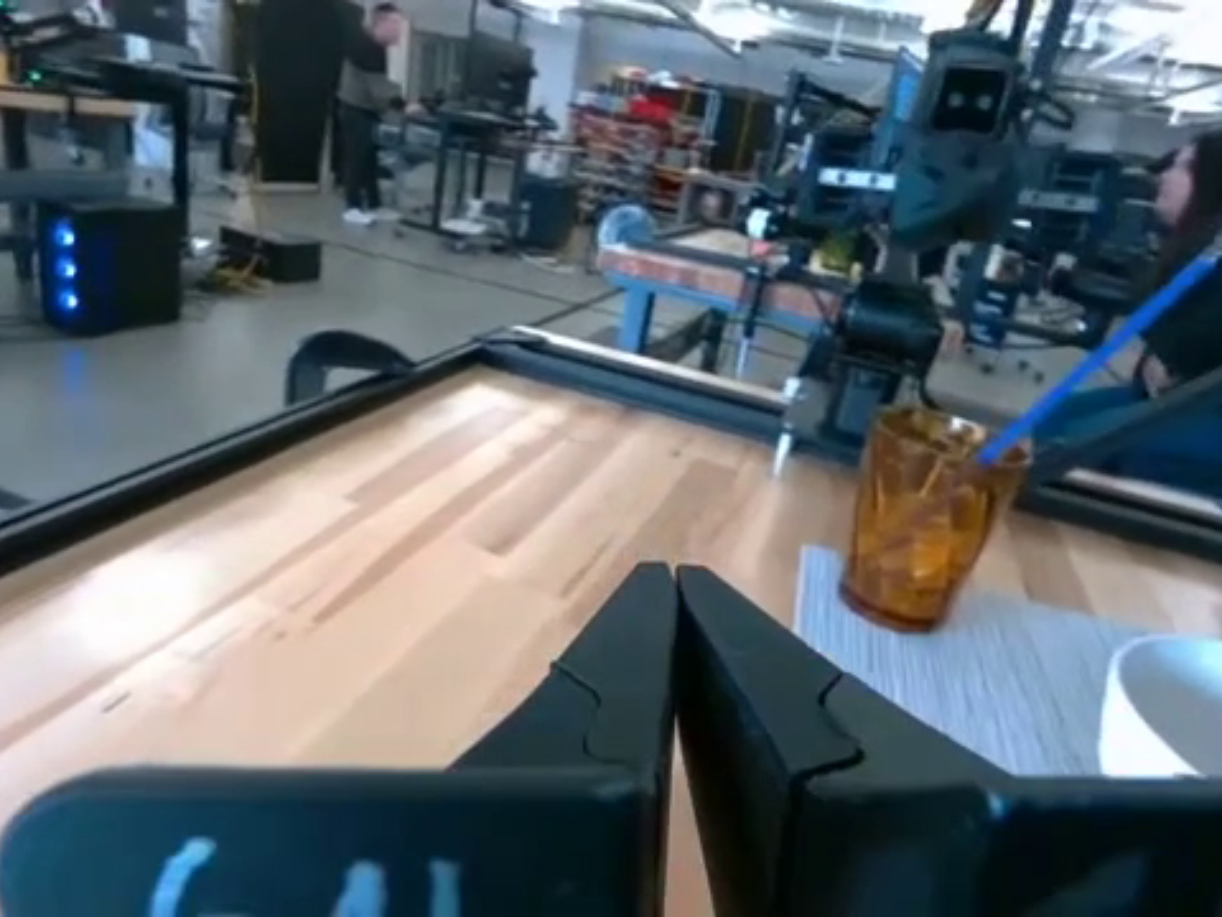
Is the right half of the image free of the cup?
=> no
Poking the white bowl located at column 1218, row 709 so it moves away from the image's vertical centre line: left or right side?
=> left
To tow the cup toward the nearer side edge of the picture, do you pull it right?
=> yes
